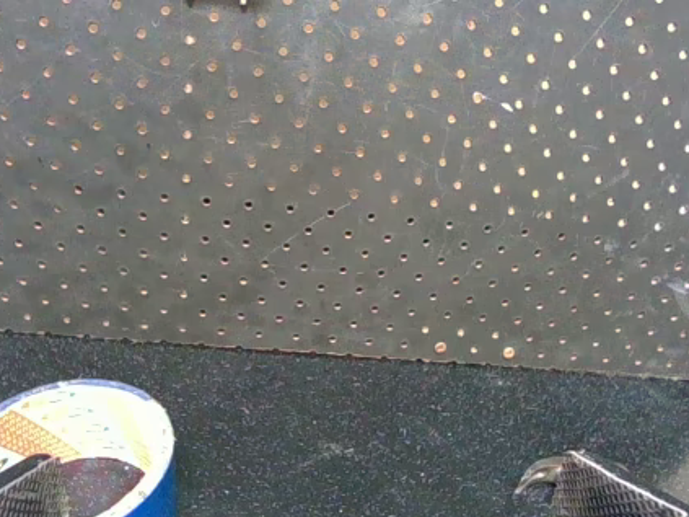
how far sideways is the pegboard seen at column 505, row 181 from the tool tip
I need it in millimetres.
111 mm right
Say whether the arm needs to shift left or right to align with the tape roll.
Left
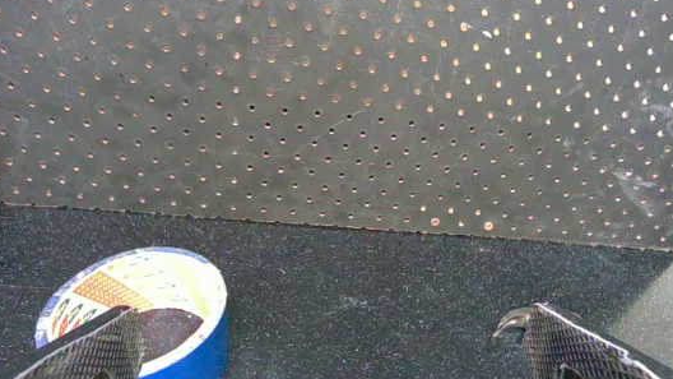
how far sideways is the pegboard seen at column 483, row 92 from the tool tip
I need it in millimetres.
109 mm right
Say whether the arm needs to shift left or right to align with the tape roll.
Left
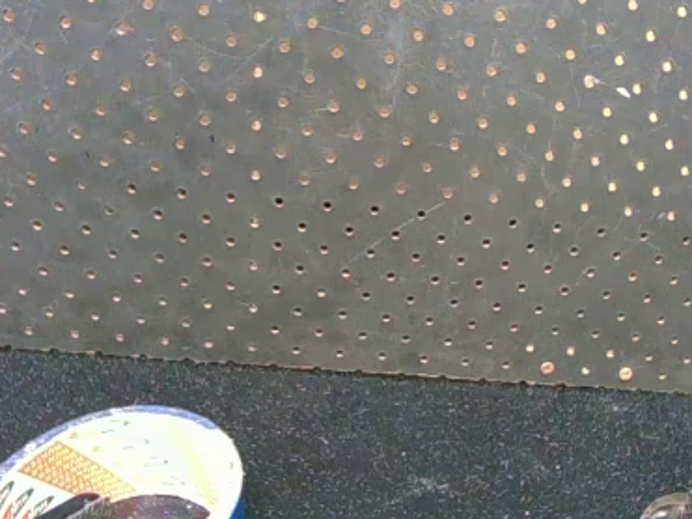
how far sideways is the tape roll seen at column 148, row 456 from the tool tip
I need it in millimetres.
108 mm left
Say whether the arm needs to shift left or right to align with the pegboard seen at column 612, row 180.
Right
